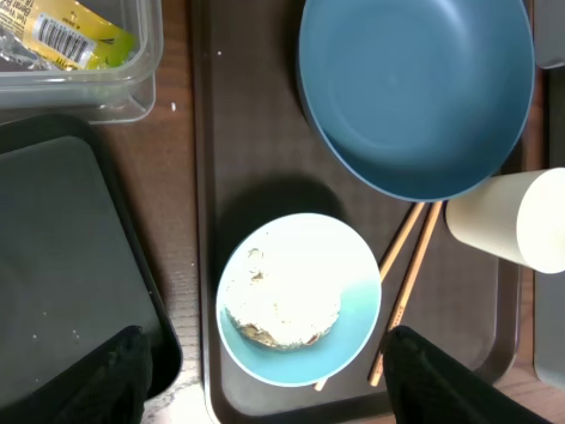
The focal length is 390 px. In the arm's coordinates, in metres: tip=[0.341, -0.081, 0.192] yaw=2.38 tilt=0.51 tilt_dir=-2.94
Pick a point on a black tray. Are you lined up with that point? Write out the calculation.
Black tray: pixel (48, 244)
Where the gripper would land: (180, 243)
Error right in the picture ~ -0.086 m
Error up in the picture ~ 0.002 m
Picture right, in the arm's axes = (cos(yaw), sin(yaw)) = (cos(2.38), sin(2.38)) = (-0.724, 0.690)
Picture up, in the arm's axes = (-sin(yaw), cos(yaw)) = (-0.690, -0.724)
Move = error right * picture right + error up * picture up = -0.086 * (-0.724, 0.690) + 0.002 * (-0.690, -0.724) = (0.061, -0.061) m
New position = tip + move = (0.341, -0.081) + (0.061, -0.061) = (0.402, -0.142) m
Length of the move = sqrt(0.061**2 + (-0.061)**2) = 0.086 m
Lined up (within 0.02 m)? 0.086 >= 0.02, so no
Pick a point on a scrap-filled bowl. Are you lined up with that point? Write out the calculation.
Scrap-filled bowl: pixel (301, 274)
Where the gripper would land: (180, 243)
Error right in the picture ~ 0.090 m
Error up in the picture ~ -0.025 m
Picture right, in the arm's axes = (cos(yaw), sin(yaw)) = (cos(2.38), sin(2.38)) = (-0.724, 0.690)
Picture up, in the arm's axes = (-sin(yaw), cos(yaw)) = (-0.690, -0.724)
Move = error right * picture right + error up * picture up = 0.090 * (-0.724, 0.690) + (-0.025) * (-0.690, -0.724) = (-0.048, 0.080) m
New position = tip + move = (0.341, -0.081) + (-0.048, 0.080) = (0.293, -0.001) m
Length of the move = sqrt((-0.048)**2 + 0.080**2) = 0.093 m
Lined up (within 0.02 m)? 0.093 >= 0.02, so no
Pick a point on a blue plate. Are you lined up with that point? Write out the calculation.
Blue plate: pixel (418, 58)
Where the gripper would land: (180, 243)
Error right in the picture ~ 0.197 m
Error up in the picture ~ 0.154 m
Picture right, in the arm's axes = (cos(yaw), sin(yaw)) = (cos(2.38), sin(2.38)) = (-0.724, 0.690)
Picture up, in the arm's axes = (-sin(yaw), cos(yaw)) = (-0.690, -0.724)
Move = error right * picture right + error up * picture up = 0.197 * (-0.724, 0.690) + 0.154 * (-0.690, -0.724) = (-0.249, 0.024) m
New position = tip + move = (0.341, -0.081) + (-0.249, 0.024) = (0.092, -0.057) m
Length of the move = sqrt((-0.249)**2 + 0.024**2) = 0.250 m
Lined up (within 0.02 m)? 0.250 >= 0.02, so no
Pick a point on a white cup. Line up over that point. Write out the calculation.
White cup: pixel (523, 218)
Where the gripper would land: (180, 243)
Error right in the picture ~ 0.224 m
Error up in the picture ~ 0.022 m
Picture right, in the arm's axes = (cos(yaw), sin(yaw)) = (cos(2.38), sin(2.38)) = (-0.724, 0.690)
Picture up, in the arm's axes = (-sin(yaw), cos(yaw)) = (-0.690, -0.724)
Move = error right * picture right + error up * picture up = 0.224 * (-0.724, 0.690) + 0.022 * (-0.690, -0.724) = (-0.177, 0.139) m
New position = tip + move = (0.341, -0.081) + (-0.177, 0.139) = (0.164, 0.058) m
Length of the move = sqrt((-0.177)**2 + 0.139**2) = 0.225 m
Already lined up (within 0.02 m)? 0.225 >= 0.02, so no
